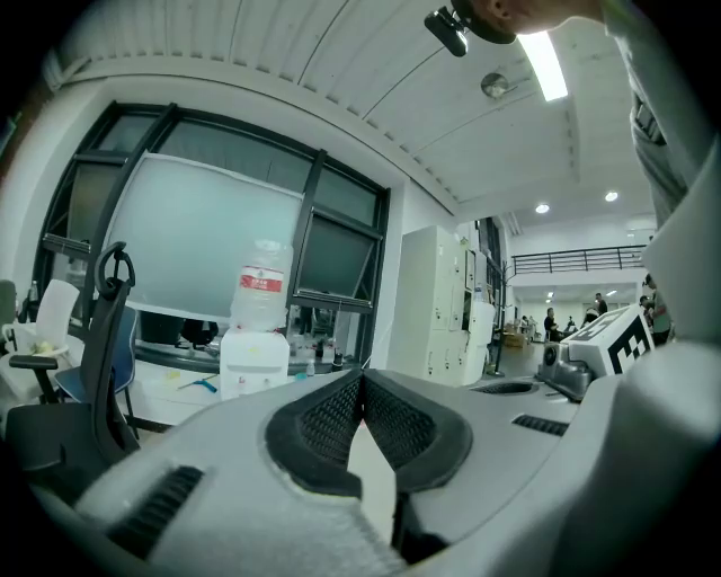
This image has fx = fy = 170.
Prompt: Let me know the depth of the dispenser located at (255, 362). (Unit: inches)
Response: The camera is 25.0 in from the dispenser located at (255, 362).

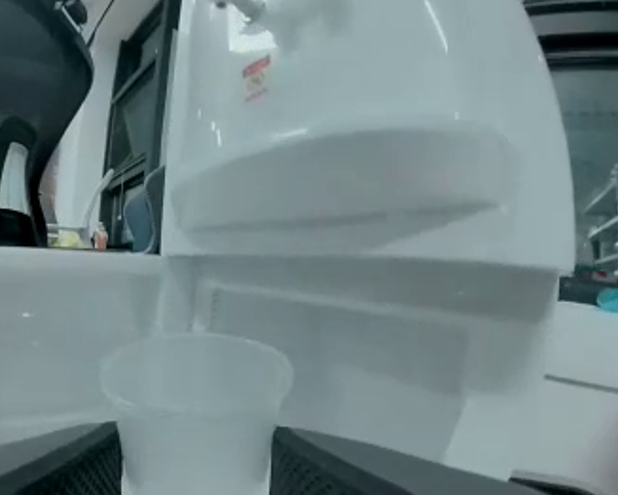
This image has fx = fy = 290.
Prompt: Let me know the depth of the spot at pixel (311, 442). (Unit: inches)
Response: The camera is 2.9 in from the spot at pixel (311, 442).

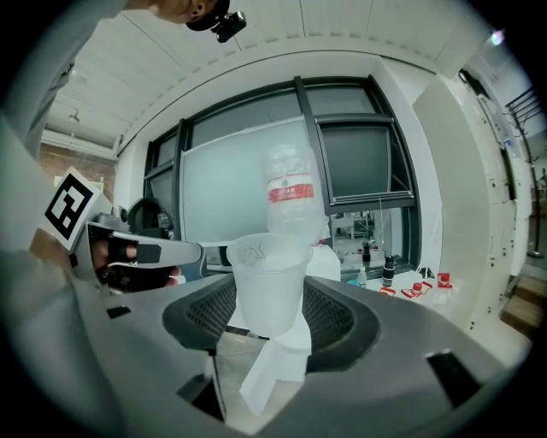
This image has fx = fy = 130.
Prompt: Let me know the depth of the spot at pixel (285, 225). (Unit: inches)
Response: The camera is 20.2 in from the spot at pixel (285, 225).

